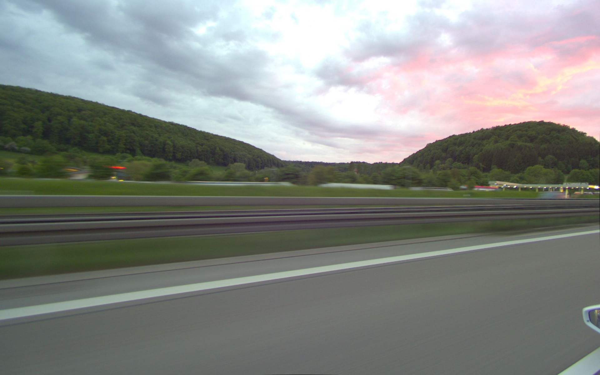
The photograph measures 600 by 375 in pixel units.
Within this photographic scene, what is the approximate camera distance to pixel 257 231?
6580mm

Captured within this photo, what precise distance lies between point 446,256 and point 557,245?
4.73 m

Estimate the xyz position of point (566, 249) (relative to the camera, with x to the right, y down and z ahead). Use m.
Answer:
(7.37, 1.60, 8.60)

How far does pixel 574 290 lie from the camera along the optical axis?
195 inches

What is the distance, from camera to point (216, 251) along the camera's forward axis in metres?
6.34

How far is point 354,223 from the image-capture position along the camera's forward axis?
7995 millimetres

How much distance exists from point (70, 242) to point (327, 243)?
511 cm

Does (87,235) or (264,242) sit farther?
(264,242)

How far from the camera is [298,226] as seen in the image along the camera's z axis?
713cm

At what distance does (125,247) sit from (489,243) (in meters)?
9.63

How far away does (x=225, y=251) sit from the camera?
6.51 m

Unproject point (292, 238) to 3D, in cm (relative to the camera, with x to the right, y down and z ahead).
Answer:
(-23, 112, 734)

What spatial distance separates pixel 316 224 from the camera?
7.36 meters

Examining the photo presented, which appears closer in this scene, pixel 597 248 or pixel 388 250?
pixel 388 250

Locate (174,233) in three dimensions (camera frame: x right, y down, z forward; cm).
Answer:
(-240, 78, 576)

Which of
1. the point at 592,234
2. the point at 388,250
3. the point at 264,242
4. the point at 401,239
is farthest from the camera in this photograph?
the point at 592,234

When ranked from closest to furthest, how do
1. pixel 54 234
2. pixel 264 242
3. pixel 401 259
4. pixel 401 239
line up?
1. pixel 54 234
2. pixel 401 259
3. pixel 264 242
4. pixel 401 239

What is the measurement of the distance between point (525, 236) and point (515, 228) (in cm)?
215

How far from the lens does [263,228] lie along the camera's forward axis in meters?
6.65

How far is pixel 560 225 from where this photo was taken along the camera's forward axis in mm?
14241

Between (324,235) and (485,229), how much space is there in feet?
24.2

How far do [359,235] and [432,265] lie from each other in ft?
7.88

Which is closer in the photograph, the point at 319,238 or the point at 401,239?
the point at 319,238
